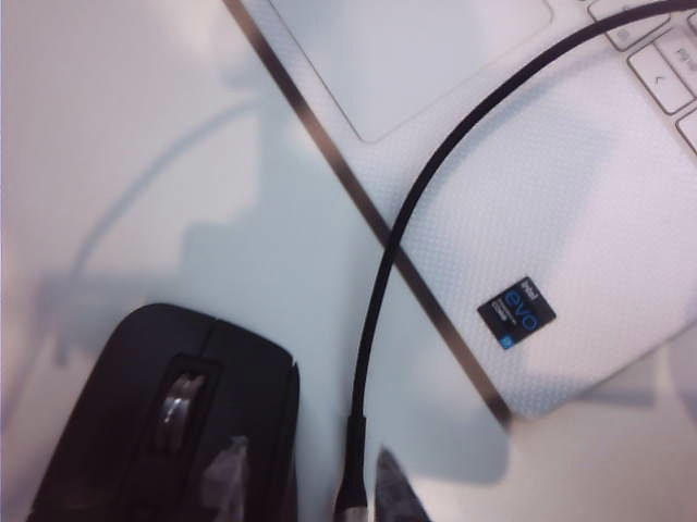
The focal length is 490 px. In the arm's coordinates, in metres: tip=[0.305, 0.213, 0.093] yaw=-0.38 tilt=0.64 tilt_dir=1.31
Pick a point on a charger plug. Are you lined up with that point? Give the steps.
Charger plug: at (352, 494)
Where the gripper would land if lowered vertically: (342, 399)
Error right in the image ≈ 0.004 m
Error up in the image ≈ -0.024 m
Image right, in the arm's axes = (cos(yaw), sin(yaw)) = (cos(-0.38), sin(-0.38)) = (0.929, -0.371)
Image up, in the arm's axes = (-sin(yaw), cos(yaw)) = (0.371, 0.929)
Move = error right × image right + error up × image up = 0.004 × (0.929, -0.371) + (-0.024) × (0.371, 0.929) = (-0.005, -0.024) m
New position = tip + move = (0.305, 0.213) + (-0.005, -0.024) = (0.300, 0.189) m
Length of the move = √((-0.005)² + (-0.024)²) = 0.025 m
Lined up (within 0.02 m)? 0.025 ≥ 0.02, so no
